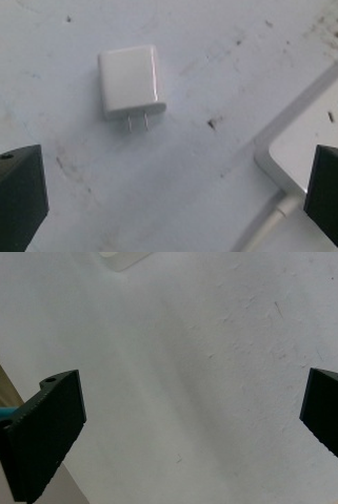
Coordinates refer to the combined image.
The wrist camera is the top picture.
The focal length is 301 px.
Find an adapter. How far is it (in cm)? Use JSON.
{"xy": [130, 83], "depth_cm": 22.2}
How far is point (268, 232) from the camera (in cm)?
21.6
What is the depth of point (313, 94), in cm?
21.9
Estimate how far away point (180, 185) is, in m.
0.23
